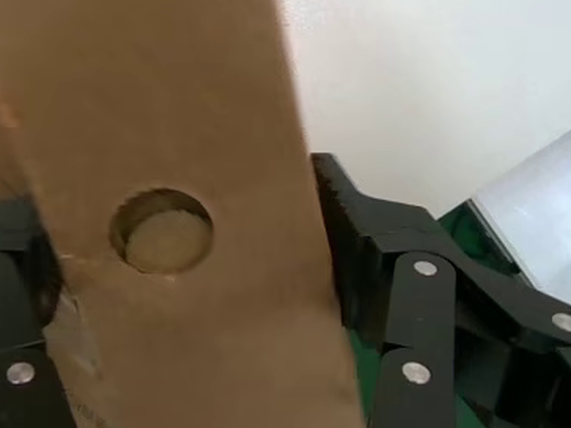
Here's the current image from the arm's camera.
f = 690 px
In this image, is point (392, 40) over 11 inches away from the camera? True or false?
True

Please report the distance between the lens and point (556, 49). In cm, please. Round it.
Approximately 39 centimetres.

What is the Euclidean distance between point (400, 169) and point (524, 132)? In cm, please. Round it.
About 7 centimetres, straight-line.

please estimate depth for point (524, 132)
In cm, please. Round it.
Roughly 42 centimetres.

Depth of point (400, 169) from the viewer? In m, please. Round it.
About 0.42 metres from the camera.

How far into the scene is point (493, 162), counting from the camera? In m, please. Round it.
It's about 0.43 metres away.

